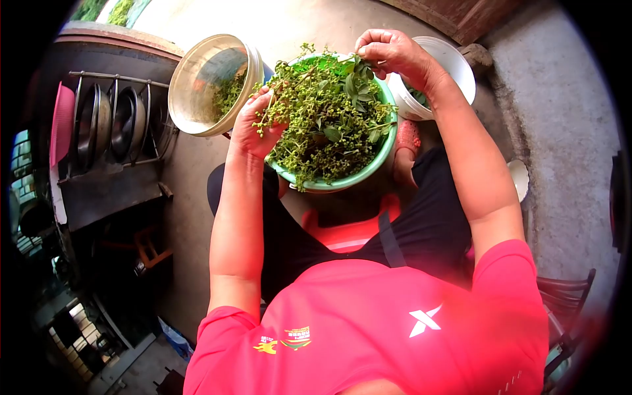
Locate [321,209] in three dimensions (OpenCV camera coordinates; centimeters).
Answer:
(1.3, 3.3, 83.1)

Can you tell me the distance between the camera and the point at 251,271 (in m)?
0.300

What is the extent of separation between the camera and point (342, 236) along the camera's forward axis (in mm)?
555

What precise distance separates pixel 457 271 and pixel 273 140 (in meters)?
0.431

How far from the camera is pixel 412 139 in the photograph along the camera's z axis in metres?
0.643

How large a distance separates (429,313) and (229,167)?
1.110 ft

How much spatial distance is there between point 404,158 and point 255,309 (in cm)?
61.1

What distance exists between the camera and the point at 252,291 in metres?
0.288

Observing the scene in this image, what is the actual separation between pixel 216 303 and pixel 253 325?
0.217 feet

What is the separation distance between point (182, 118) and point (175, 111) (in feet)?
0.121

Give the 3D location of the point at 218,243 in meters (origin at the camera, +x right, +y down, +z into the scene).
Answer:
(-0.162, 0.068, 0.294)

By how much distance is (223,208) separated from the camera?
11.65 inches

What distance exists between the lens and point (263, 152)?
0.311 m

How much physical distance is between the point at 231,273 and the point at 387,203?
0.585 meters

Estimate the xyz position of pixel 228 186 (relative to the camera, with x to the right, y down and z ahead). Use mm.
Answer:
(-139, -23, 293)

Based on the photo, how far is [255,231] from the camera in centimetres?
30.7

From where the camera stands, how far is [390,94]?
1.303 feet

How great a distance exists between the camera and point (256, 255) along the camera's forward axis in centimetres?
31.1
